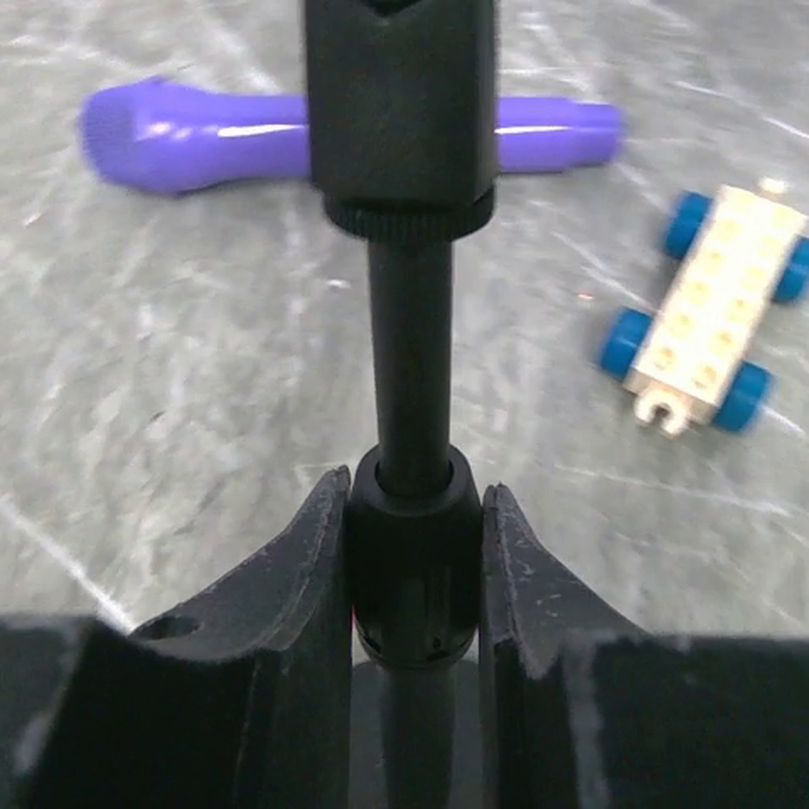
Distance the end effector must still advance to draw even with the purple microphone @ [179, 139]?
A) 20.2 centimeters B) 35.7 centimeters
A)
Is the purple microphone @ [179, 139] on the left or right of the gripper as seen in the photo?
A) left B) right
A)
